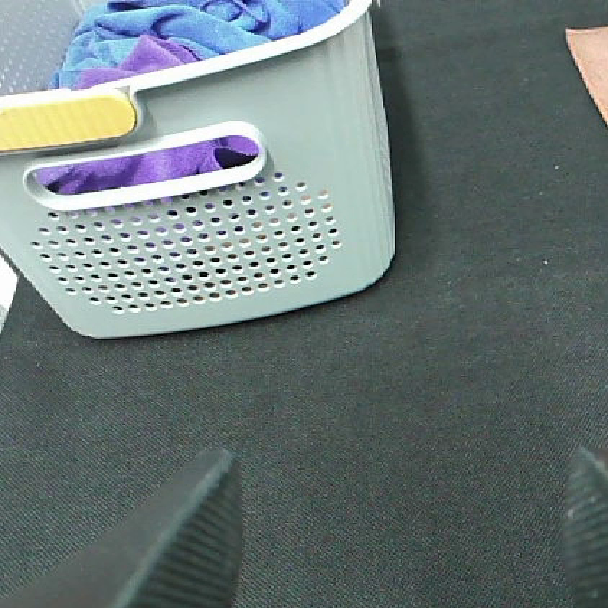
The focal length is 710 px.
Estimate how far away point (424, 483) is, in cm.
38.4
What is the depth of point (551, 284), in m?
0.463
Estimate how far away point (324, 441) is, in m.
0.408
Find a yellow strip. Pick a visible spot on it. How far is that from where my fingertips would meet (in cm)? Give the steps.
Where the fingertips would meet: pixel (400, 501), depth ~ 12.1 cm
Yellow strip: pixel (43, 118), depth ~ 32.8 cm
Ahead = object depth - fingertip depth = 32.8 - 12.1 = 20.7 cm
Right of the fingertips ~ -16.3 cm
Down from the fingertips ~ -12.1 cm
Distance = sqrt(ahead**2 + right**2 + down**2) = sqrt(20.7**2 + (-16.3)**2 + (-12.1)**2) = 29.0 cm
